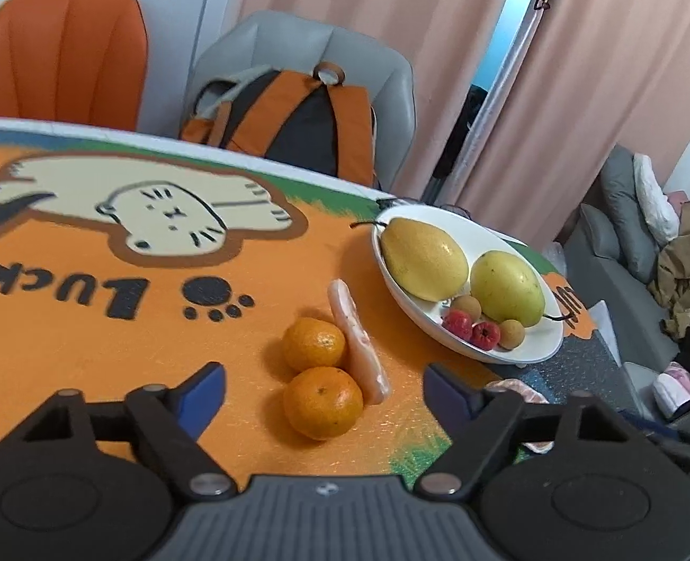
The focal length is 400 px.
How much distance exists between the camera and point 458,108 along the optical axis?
58.45 inches

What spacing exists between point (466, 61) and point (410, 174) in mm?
556

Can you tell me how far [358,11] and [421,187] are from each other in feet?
2.68

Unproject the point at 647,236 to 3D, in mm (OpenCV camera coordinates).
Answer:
(1585, -222, 1595)

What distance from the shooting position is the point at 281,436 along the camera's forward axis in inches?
8.48

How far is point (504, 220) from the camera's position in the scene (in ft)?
6.11

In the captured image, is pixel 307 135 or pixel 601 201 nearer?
pixel 307 135

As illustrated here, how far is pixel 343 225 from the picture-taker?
0.41m

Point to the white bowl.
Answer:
[531,354]

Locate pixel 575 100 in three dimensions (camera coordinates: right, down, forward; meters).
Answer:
(1.059, -0.805, 1.426)

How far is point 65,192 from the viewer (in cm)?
30.0

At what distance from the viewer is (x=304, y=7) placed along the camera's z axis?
116.5cm

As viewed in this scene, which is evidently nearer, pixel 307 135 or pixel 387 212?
pixel 387 212

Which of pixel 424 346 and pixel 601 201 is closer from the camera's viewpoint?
pixel 424 346

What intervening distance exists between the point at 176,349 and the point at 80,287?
90mm

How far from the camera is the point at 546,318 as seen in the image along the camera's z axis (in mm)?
348

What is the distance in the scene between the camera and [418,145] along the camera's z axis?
1.57m

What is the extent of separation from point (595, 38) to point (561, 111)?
1.324 ft
